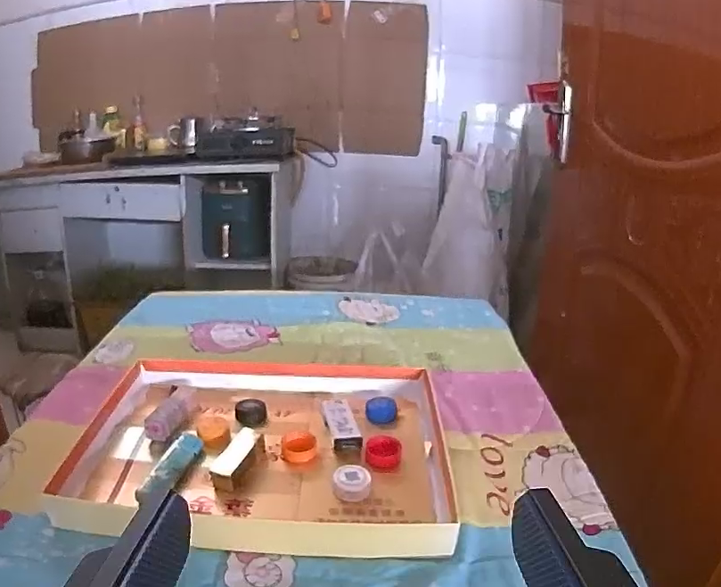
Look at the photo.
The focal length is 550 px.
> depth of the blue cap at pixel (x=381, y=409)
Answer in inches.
19.5 inches
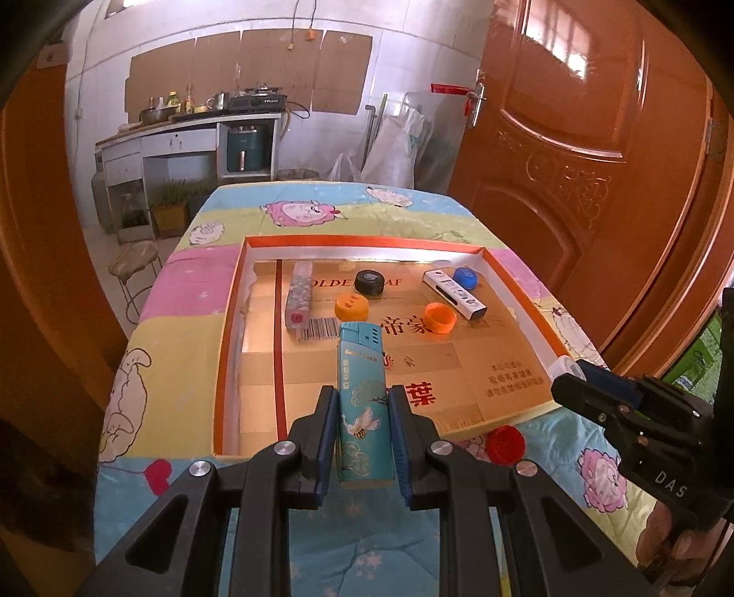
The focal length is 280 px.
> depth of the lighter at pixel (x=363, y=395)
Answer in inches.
4.7 inches
